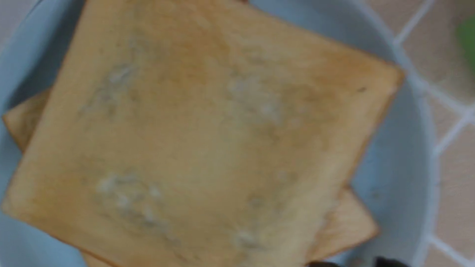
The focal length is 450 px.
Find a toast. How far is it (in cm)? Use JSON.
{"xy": [212, 115], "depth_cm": 16.3}
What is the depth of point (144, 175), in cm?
16.8
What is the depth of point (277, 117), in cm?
15.9
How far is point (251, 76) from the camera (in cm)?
16.0
